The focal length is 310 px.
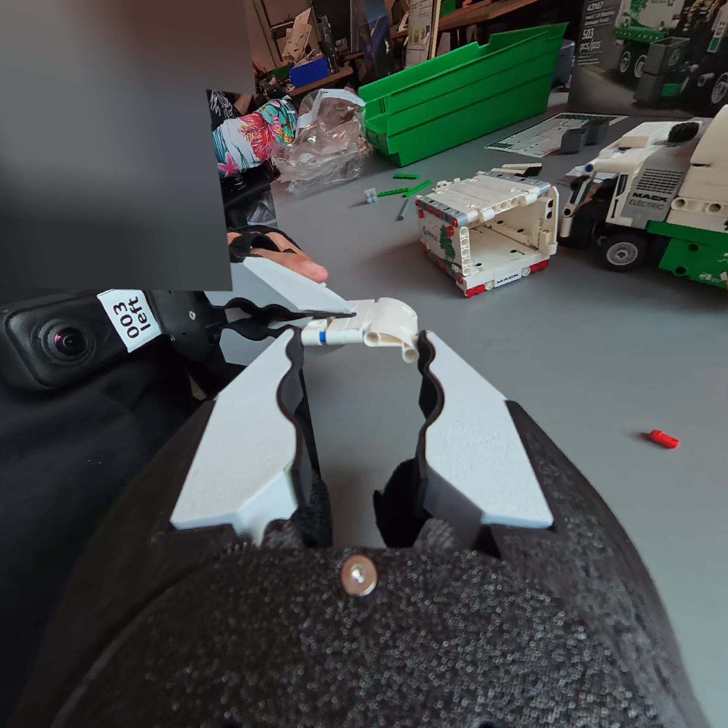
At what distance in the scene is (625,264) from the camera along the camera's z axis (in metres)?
0.226

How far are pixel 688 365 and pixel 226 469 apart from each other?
0.786ft

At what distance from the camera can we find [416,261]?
1.048ft

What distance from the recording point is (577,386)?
18.2 centimetres

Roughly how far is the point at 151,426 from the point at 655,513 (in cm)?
34.0

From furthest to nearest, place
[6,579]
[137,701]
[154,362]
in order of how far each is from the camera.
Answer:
[154,362], [6,579], [137,701]

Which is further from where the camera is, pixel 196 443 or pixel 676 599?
pixel 676 599

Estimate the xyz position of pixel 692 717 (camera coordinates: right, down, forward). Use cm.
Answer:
(4.2, 4.6, 3.9)

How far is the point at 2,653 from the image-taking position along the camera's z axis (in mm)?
155

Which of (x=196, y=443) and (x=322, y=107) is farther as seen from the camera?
(x=322, y=107)

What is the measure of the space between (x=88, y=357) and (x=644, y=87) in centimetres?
66.1

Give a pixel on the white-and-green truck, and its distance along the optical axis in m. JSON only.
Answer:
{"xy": [661, 220], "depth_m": 0.193}

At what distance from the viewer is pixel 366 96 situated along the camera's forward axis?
1.967ft

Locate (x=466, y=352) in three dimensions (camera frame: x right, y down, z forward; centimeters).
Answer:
(7.5, -0.8, 22.2)

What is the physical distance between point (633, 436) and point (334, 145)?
0.618 meters

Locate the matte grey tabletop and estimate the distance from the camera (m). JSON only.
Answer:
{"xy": [512, 374], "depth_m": 0.199}

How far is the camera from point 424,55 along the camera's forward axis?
0.956m

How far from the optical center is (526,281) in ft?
0.838

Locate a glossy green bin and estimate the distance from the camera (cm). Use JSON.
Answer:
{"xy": [461, 94], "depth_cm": 47.0}

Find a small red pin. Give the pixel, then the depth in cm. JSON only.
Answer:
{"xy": [664, 439], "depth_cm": 14.8}

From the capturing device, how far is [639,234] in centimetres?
21.2
